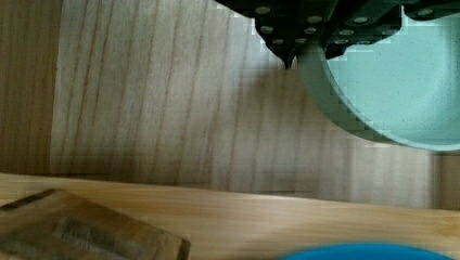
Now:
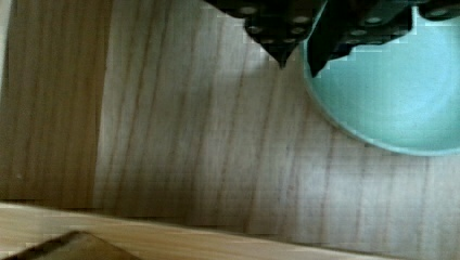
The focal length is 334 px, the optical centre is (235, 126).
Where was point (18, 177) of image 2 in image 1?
out of view
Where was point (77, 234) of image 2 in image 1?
[52, 191]
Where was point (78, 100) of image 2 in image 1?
[36, 96]
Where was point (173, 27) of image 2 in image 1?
[113, 37]
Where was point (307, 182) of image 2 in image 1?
[217, 156]
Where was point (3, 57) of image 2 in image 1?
out of view
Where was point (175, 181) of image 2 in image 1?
[117, 158]
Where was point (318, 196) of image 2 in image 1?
[225, 166]
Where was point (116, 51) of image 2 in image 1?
[65, 55]
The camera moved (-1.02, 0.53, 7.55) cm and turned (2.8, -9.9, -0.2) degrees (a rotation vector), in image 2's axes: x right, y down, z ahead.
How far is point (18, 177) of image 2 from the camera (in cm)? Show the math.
Same point in image 1: out of view, so can't triangulate
Estimated depth ~ 15.7 cm
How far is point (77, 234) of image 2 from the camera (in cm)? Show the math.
Same point in image 1: (52, 191)
Lens distortion: small
Without the rotation = (52, 191) rotated by (-2.8, 9.9, 0.2) degrees = (120, 202)
Disparity in x = 120 - 77 = 43 px
Pixels from centre = 120 - 235 = -115 px
Depth = (focal length * move right - pixels from centre * move ahead) / disparity = (334 * (-1.02) - (-115) * 7.55) / 43 = (-340.68 - (-868.25)) / 43 = 527.57 / 43 = 12.3 cm
